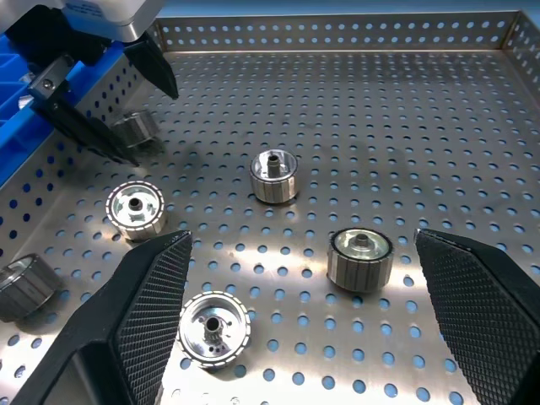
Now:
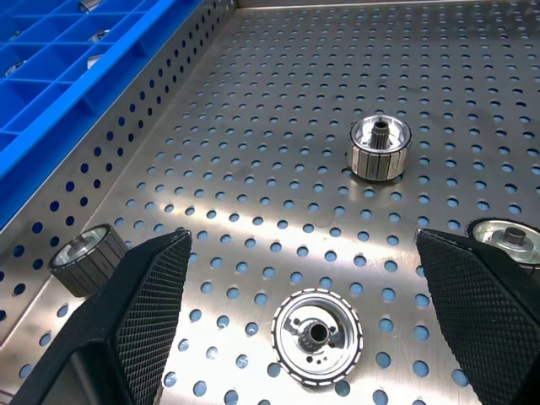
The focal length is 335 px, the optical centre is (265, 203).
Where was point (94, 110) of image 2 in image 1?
[25, 148]
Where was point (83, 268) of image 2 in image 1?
[10, 295]
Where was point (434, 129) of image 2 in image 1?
[324, 158]
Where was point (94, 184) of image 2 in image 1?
[24, 218]
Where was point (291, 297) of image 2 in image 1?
[193, 299]
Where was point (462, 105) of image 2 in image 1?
[346, 138]
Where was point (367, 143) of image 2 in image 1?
[266, 173]
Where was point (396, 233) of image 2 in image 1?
[289, 244]
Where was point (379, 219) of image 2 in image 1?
[275, 234]
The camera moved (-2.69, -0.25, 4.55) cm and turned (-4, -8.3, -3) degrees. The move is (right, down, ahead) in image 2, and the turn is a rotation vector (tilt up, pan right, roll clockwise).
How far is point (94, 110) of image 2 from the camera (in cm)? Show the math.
Same point in image 1: (25, 148)
Lens distortion: small
Without the rotation = (25, 148) rotated by (4, 8.3, 3) degrees = (93, 119)
Parallax in y = 119 - 110 = 9 px, too small to triangulate
Depth by eye ~ 25.1 cm
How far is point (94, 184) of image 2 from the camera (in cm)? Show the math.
Same point in image 1: (24, 218)
Lens distortion: small
Without the rotation = (24, 218) rotated by (4, 8.3, 3) degrees = (91, 184)
Parallax in x = 91 - 94 = -3 px, too small to triangulate
Depth by eye ~ 24.7 cm
